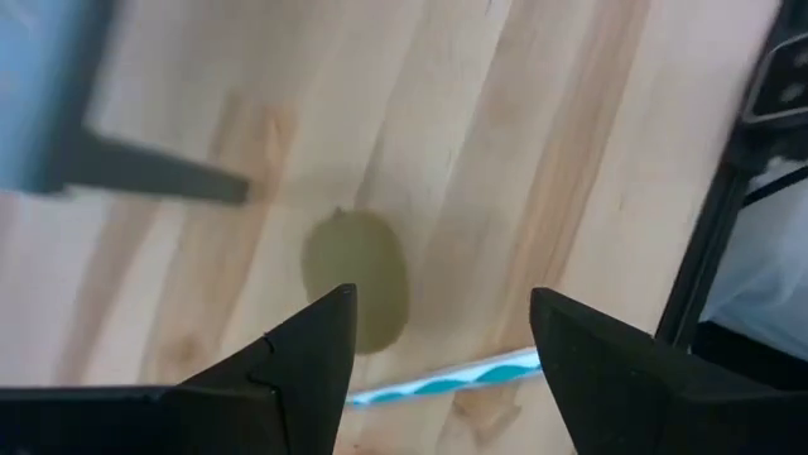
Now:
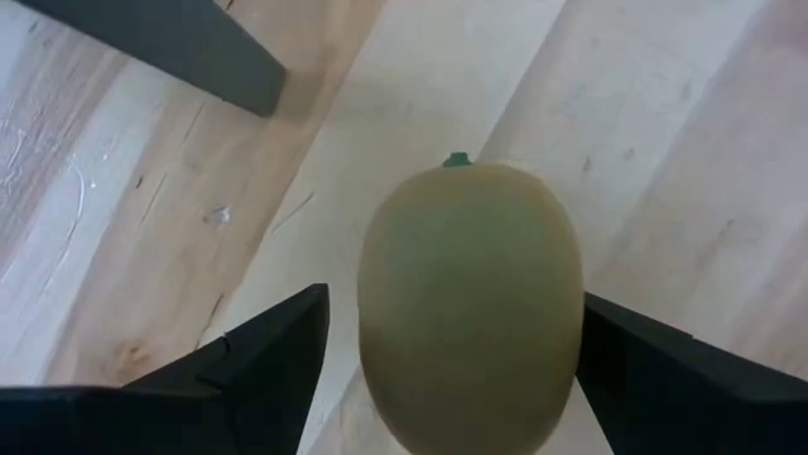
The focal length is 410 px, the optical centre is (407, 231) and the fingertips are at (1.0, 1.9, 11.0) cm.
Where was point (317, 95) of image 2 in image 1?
[266, 190]
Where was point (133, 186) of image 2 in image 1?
[179, 251]
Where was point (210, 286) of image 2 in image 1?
[223, 301]
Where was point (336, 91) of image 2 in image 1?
[275, 186]
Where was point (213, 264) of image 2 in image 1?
[224, 288]
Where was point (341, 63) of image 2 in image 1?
[276, 172]
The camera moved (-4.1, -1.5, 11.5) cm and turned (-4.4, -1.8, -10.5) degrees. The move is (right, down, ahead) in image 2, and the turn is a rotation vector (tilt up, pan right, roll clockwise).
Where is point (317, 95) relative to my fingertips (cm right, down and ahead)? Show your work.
In image 1: (266, 190)
Lens distortion: small
Corrected for the turn = (266, 190) rotated by (4.4, 1.8, 10.5) degrees = (291, 135)
Shift in y = 135 − 95 = 40 px
Pixels from centre = 135 − 231 = -96 px
Depth = (focal length × move down − pixels from centre × move ahead) ÷ shift = (410 × (-1.5) − (-96) × 11.5) ÷ 40 = (-615 − (-1104)) ÷ 40 = 489 ÷ 40 = 12.2 cm
Right of the camera = (x − centre x) × depth ÷ focal length = (317 − 407) × 12.2 ÷ 410 = -2.7 cm
Down from the camera = (y − centre y) × depth ÷ focal length = (95 − 231) × 12.2 ÷ 410 = -4.0 cm
Offset = (right, down, depth) − fingertips = (-2.7, -4.0, 12.2) − (1.0, 1.9, 11.0) = (-3.7, -5.9, 1.2) cm
Between the fingers? no
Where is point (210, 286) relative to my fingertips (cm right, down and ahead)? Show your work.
In image 1: (223, 301)
Lens distortion: small
Corrected for the turn = (223, 301) rotated by (4.4, 1.8, 10.5) degrees = (233, 236)
Shift in y = 236 − 286 = -50 px
Pixels from centre = 236 − 231 = 5 px
Depth = (focal length × move down − pixels from centre × move ahead) ÷ shift = (410 × (-1.5) − 5 × 11.5) ÷ (-50) = (-615 − 57.5) ÷ (-50) = -672.5 ÷ (-50) = 13.4 cm
Right of the camera = (x − centre x) × depth ÷ focal length = (210 − 407) × 13.4 ÷ 410 = -6.4 cm
Down from the camera = (y − centre y) × depth ÷ focal length = (286 − 231) × 13.4 ÷ 410 = 1.8 cm
Offset = (right, down, depth) − fingertips = (-6.4, 1.8, 13.4) − (1.0, 1.9, 11.0) = (-7.4, -0.1, 2.4) cm
Between the fingers? no
